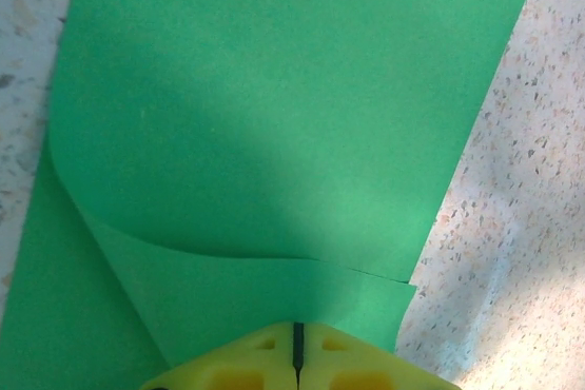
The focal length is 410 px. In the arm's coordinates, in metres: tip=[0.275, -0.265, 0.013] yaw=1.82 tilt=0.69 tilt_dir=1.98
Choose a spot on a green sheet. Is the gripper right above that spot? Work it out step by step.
Green sheet: at (265, 104)
Spot straight below the gripper: (289, 336)
Gap right in the picture ≈ -0.005 m
Gap up in the picture ≈ 0.054 m
Picture right, in the arm's axes = (cos(yaw), sin(yaw)) = (cos(1.82), sin(1.82)) = (-0.247, 0.969)
Picture up, in the arm's axes = (-sin(yaw), cos(yaw)) = (-0.969, -0.247)
Move = gap right × picture right + gap up × picture up = -0.005 × (-0.247, 0.969) + 0.054 × (-0.969, -0.247) = (-0.051, -0.018) m
Goal = tip + move = (0.275, -0.265) + (-0.051, -0.018) = (0.224, -0.283) m
Distance to move = √((-0.051)² + (-0.018)²) = 0.054 m
Lined up (within 0.02 m)? 0.054 ≥ 0.02, so no
